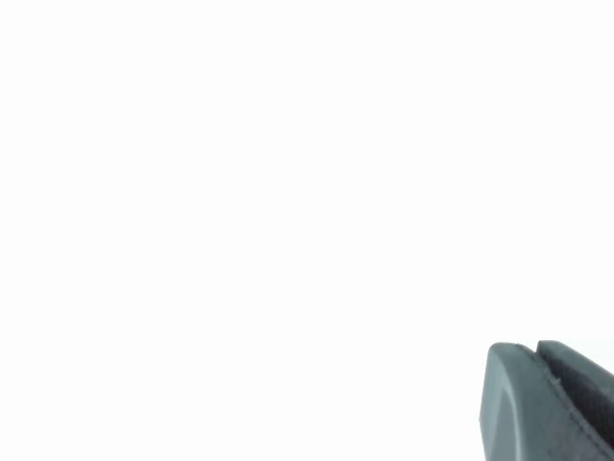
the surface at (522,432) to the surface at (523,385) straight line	0.5 in
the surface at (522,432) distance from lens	3.2 in
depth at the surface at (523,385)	3.6 in
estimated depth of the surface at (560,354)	4.1 in
